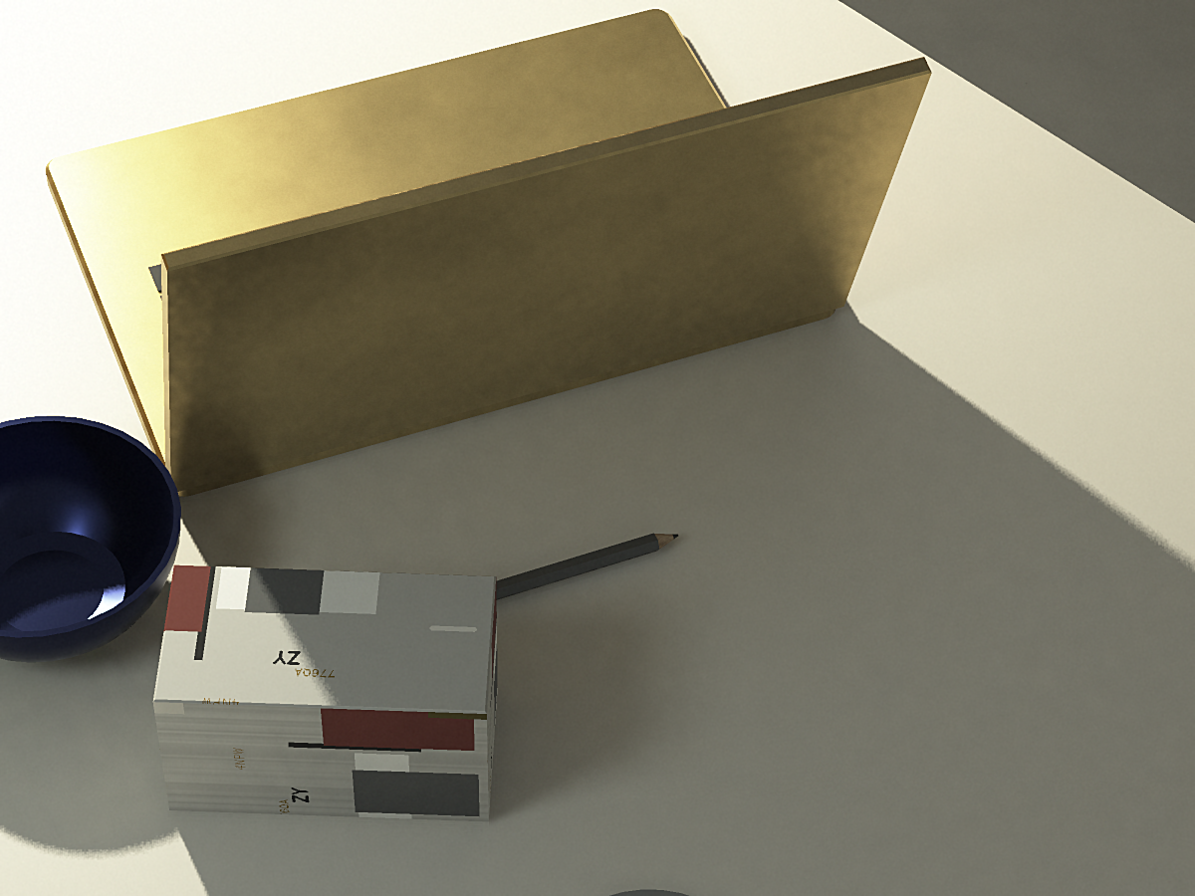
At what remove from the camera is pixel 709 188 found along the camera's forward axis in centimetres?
129.8

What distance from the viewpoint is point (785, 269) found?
1.393 meters

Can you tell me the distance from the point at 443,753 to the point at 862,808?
17.4 cm

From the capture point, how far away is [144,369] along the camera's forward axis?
4.636 ft

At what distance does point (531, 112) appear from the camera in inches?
60.08

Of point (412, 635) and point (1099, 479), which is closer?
point (412, 635)

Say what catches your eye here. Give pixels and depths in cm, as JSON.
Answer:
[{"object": "laptop", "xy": [468, 249], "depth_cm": 126.9}]

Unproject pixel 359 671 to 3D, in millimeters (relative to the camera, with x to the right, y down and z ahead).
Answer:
(-92, 86, 1228)

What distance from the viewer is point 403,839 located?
49.86 inches

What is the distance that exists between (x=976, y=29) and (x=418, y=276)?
5.085ft

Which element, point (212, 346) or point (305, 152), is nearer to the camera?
point (212, 346)

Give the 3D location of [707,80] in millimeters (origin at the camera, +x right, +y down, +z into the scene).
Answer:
(53, -178, 1543)

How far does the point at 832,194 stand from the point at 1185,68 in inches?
56.95

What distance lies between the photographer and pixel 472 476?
4.565ft

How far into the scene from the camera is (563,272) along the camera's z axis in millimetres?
1318

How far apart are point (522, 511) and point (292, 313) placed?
166 millimetres

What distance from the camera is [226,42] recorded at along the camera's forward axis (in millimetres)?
1573

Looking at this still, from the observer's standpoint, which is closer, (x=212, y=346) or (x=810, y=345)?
(x=212, y=346)
